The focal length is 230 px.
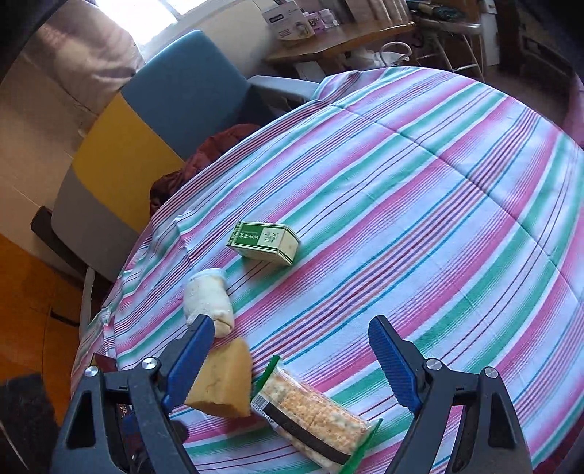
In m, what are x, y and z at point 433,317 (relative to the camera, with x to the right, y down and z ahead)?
(0.108, 0.047, 0.143)

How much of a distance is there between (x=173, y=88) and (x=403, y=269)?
86.7 centimetres

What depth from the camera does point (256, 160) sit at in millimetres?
334

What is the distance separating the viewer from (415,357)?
74 mm

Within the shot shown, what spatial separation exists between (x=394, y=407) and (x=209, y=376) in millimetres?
149

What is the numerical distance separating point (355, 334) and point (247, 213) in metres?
0.198

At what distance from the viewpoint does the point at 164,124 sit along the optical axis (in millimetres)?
609

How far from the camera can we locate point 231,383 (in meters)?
0.144

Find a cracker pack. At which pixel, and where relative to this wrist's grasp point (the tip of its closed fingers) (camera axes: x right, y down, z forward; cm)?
(314,412), offset (1.6, 7.6, 0.3)

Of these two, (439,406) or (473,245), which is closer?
(439,406)

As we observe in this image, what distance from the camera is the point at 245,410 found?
0.147 metres

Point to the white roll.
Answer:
[208,303]

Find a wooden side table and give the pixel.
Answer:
(339, 40)

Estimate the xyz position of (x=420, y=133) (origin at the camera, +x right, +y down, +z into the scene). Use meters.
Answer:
(0.159, -0.151, 0.214)

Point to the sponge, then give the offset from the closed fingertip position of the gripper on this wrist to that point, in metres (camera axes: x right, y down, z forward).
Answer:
(223,387), offset (-0.051, 0.061, 0.012)

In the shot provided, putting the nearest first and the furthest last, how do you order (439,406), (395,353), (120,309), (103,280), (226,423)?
(439,406) < (395,353) < (226,423) < (120,309) < (103,280)

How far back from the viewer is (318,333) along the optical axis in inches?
7.16

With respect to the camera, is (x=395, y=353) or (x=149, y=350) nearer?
(x=395, y=353)

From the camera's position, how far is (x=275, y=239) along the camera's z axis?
0.209 metres

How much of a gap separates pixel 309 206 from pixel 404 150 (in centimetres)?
13.4

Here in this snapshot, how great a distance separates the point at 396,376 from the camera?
0.075 meters
